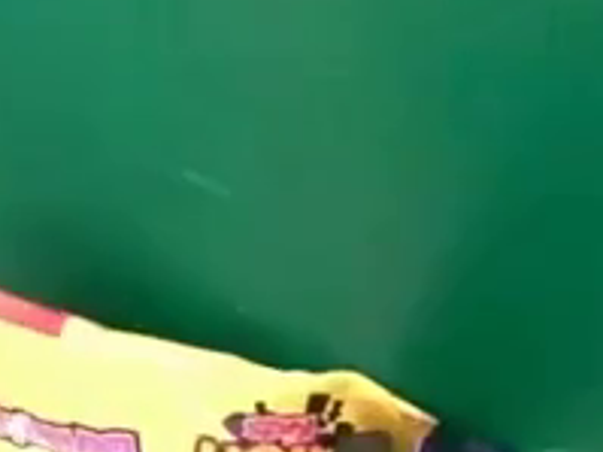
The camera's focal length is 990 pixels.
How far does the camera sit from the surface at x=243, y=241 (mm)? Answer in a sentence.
The surface at x=243, y=241 appears at a camera distance of 99 mm.
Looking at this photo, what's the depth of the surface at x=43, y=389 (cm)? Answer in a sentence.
From the viewpoint of this photo, the surface at x=43, y=389 is 10.5 cm away.
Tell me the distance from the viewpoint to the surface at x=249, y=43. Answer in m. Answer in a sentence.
From where the picture was taken, the surface at x=249, y=43 is about 0.089 m away.
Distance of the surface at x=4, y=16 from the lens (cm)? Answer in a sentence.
In this image, the depth of the surface at x=4, y=16 is roughly 10.1 cm.
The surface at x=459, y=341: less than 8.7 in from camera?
Yep
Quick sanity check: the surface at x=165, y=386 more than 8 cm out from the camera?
Yep
